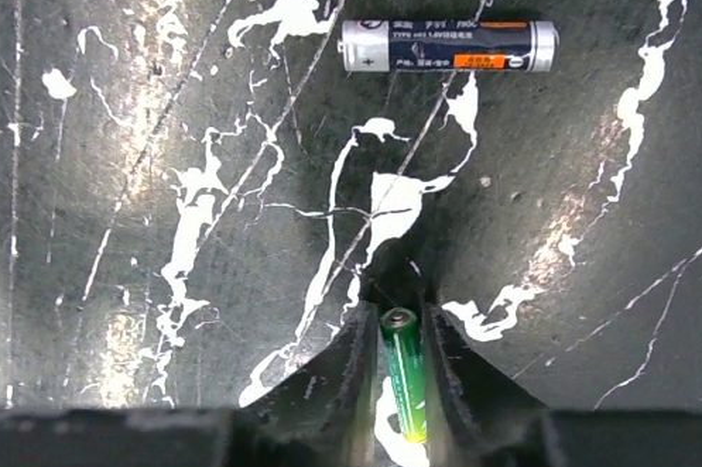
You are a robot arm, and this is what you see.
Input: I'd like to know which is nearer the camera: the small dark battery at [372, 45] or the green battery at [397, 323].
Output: The small dark battery.
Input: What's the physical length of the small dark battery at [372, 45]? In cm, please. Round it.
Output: 4 cm.
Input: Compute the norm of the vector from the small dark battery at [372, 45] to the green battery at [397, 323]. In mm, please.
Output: 71 mm.
